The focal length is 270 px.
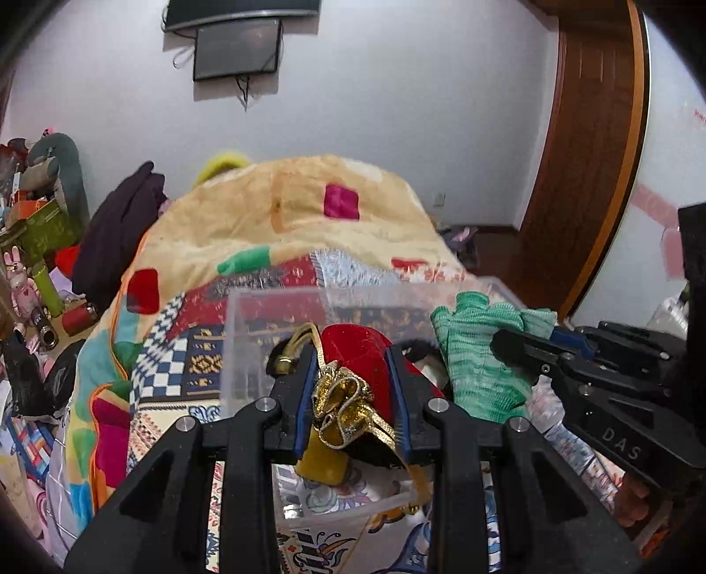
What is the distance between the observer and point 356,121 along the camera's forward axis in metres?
1.235

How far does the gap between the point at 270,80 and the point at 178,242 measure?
1006mm

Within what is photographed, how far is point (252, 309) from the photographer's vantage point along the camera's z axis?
0.644ft

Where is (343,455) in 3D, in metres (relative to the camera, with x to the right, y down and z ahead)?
(-0.006, 0.107, 0.147)

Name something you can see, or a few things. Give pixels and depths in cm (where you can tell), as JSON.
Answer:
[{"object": "gold ribbon bow", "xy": [347, 409], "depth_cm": 9.6}, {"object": "wooden door", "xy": [587, 155]}, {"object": "red velvet pouch", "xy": [353, 349], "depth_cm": 12.2}, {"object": "clear plastic bin", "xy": [247, 336]}, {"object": "patchwork quilt", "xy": [168, 353], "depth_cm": 21.7}]

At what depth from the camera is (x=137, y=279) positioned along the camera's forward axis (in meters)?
0.404

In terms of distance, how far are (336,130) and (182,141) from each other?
31.33 inches

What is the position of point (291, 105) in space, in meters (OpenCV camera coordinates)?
(-0.304, -0.877, 1.092)

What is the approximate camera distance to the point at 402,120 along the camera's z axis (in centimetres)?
128.7

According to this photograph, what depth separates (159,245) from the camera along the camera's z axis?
46.6 centimetres

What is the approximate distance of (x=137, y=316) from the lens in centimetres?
38.3

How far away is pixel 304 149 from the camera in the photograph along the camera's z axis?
4.130ft

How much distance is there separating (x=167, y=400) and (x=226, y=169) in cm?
128.9

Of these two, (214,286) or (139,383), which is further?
(214,286)

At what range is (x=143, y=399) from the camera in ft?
0.549

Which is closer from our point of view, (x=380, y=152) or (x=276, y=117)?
(x=276, y=117)

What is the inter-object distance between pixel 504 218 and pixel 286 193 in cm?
203.1

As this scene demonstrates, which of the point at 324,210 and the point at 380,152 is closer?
the point at 324,210
